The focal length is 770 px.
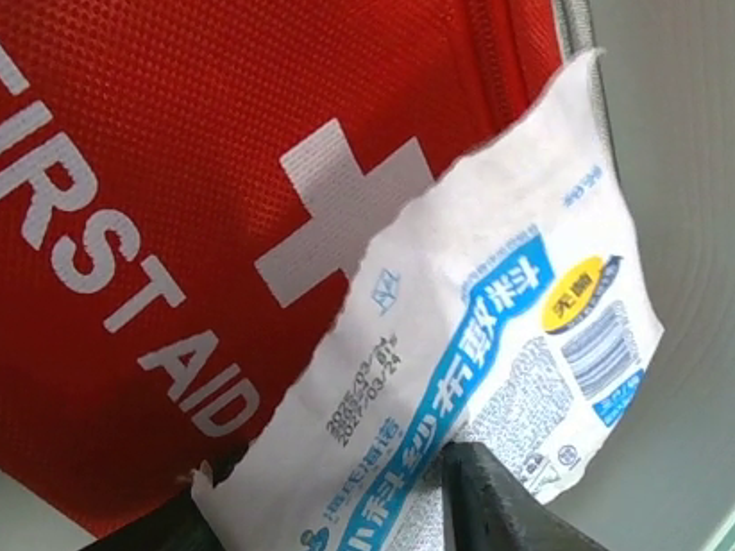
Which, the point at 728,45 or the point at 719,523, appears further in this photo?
the point at 719,523

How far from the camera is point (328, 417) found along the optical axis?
12.5 cm

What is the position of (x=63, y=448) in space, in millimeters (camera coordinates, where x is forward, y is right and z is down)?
(120, -47, 27)

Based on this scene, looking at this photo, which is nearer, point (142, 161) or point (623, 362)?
point (142, 161)

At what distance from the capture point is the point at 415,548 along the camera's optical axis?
14.9cm

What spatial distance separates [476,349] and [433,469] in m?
0.025

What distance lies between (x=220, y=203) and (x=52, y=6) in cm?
3.5

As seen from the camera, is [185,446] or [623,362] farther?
[623,362]

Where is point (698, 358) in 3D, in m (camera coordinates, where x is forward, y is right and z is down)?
(0.201, 0.089, 0.022)

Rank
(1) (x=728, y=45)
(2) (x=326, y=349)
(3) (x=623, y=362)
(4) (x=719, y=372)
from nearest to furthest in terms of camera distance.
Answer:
(2) (x=326, y=349) → (1) (x=728, y=45) → (3) (x=623, y=362) → (4) (x=719, y=372)

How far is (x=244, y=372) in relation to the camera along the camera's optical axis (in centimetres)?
13.3

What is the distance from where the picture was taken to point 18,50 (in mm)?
93

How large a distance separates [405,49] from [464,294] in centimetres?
4.2

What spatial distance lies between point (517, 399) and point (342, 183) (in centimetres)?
5.9

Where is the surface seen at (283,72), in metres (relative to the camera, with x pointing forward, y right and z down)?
(0.116, -0.012, -0.030)

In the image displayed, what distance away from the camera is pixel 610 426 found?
18.3cm

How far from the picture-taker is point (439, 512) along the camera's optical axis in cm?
15.1

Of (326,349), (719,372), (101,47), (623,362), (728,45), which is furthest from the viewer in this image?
(719,372)

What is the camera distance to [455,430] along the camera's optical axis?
0.474 feet

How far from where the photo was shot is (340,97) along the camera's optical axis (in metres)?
0.124

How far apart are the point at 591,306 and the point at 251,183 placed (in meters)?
0.077

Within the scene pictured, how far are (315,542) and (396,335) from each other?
38 mm

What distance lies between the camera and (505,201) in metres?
0.133
